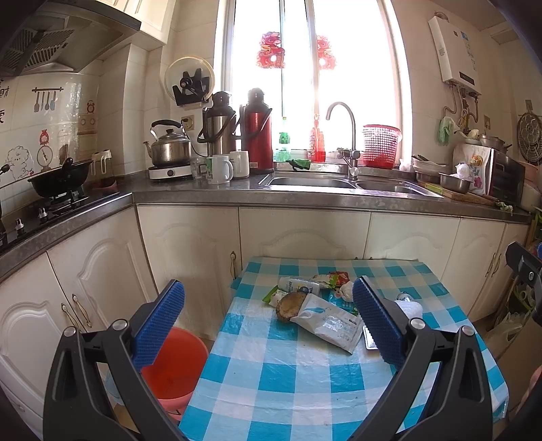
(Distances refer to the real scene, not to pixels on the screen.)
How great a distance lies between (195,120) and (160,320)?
1.20 metres

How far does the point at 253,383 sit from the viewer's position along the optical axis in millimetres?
251

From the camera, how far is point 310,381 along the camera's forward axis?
0.823 ft

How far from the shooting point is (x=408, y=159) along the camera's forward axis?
969 mm

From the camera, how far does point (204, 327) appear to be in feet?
2.78

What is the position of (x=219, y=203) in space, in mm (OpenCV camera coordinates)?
(-147, -57, 623)

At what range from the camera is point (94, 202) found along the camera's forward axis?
488 millimetres

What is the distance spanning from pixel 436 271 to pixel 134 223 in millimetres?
1189

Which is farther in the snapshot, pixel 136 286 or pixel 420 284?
pixel 136 286

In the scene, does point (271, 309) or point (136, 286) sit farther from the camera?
point (136, 286)

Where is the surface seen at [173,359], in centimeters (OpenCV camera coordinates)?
(-26.8, 39.1, 45.0)

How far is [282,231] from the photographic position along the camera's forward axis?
0.63 metres

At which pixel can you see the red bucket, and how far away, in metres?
(173, 366), 0.452 metres

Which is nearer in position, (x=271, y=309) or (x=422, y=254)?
(x=271, y=309)

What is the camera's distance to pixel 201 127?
104.7 cm

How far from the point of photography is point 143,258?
735 millimetres

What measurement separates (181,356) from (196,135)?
1071 mm

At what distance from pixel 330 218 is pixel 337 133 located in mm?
693
